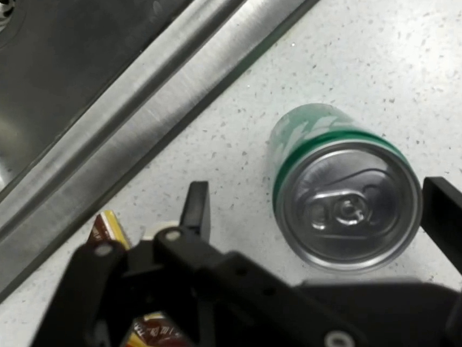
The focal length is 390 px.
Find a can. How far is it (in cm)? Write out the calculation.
Location: (346, 189)
Edges: (272, 195), (417, 178)
Apparent span = √((417 − 272)² + (195 − 178)²) = 146 px
Actual span ≈ 5.3 cm
Distance = focal length × actual span ÷ apparent span = 390 × 5.3 ÷ 146 = 14.2 cm
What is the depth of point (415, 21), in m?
0.227
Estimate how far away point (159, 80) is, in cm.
24.2
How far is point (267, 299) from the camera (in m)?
0.081
